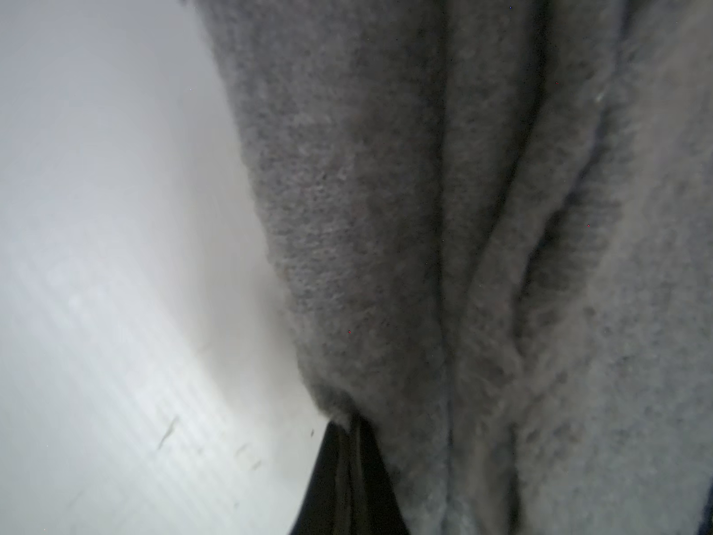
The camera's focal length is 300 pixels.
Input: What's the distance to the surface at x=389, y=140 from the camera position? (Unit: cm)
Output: 8.7 centimetres
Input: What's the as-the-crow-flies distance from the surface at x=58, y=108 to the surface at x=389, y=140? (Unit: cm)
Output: 8.5 centimetres
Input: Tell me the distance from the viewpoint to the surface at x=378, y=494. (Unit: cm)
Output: 6.5 centimetres
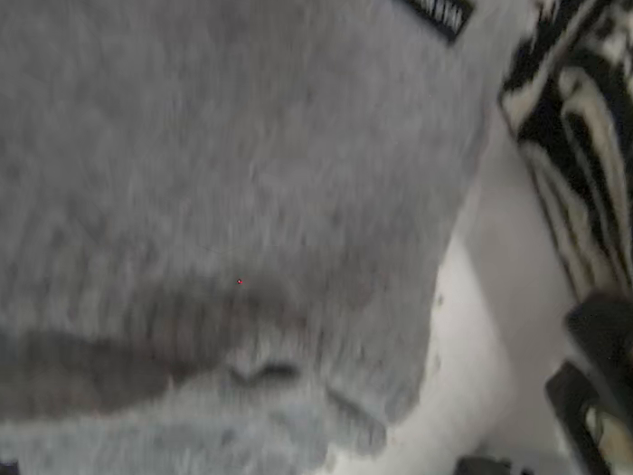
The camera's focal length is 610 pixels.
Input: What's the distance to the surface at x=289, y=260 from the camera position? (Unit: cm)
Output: 18.7 centimetres
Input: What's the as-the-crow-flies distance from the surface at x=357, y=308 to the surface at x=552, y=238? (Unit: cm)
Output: 21.9 centimetres
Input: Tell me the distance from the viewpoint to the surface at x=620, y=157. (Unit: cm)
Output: 31.0 centimetres
